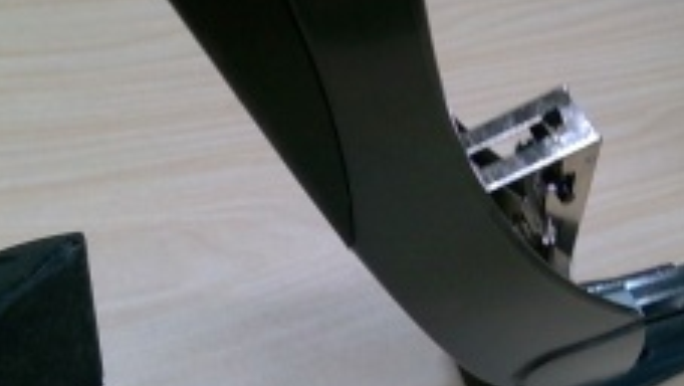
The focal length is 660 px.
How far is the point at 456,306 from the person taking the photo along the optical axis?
0.12 meters

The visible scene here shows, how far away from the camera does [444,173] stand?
0.291 feet

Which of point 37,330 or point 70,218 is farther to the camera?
point 70,218

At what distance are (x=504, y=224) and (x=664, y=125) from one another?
28.5 cm

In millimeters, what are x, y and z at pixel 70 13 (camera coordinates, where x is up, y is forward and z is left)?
(87, 336, 132)

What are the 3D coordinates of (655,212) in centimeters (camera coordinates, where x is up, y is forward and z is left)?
(-0.9, 30.5, -15.0)

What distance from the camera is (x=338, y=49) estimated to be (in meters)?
0.07

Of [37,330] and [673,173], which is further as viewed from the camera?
[673,173]

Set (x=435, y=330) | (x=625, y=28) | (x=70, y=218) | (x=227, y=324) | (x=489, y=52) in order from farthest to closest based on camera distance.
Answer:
(x=625, y=28) > (x=489, y=52) > (x=70, y=218) > (x=227, y=324) > (x=435, y=330)

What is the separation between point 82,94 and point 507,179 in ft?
0.78

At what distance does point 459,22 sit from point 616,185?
0.423 feet

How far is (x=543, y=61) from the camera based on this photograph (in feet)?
1.19

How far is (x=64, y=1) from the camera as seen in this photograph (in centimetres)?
34.1

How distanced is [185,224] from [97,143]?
0.188 feet

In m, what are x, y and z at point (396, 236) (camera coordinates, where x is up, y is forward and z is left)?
(-0.007, 0.099, -0.008)

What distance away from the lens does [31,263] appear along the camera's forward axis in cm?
8.3

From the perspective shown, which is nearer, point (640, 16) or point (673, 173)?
point (673, 173)

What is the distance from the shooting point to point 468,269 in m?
0.11

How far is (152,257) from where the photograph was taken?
0.25m

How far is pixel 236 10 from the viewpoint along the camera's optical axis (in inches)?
2.43

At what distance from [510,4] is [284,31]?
0.36 metres

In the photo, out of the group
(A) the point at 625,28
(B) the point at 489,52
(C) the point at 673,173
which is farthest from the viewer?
(A) the point at 625,28

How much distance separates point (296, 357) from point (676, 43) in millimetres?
309
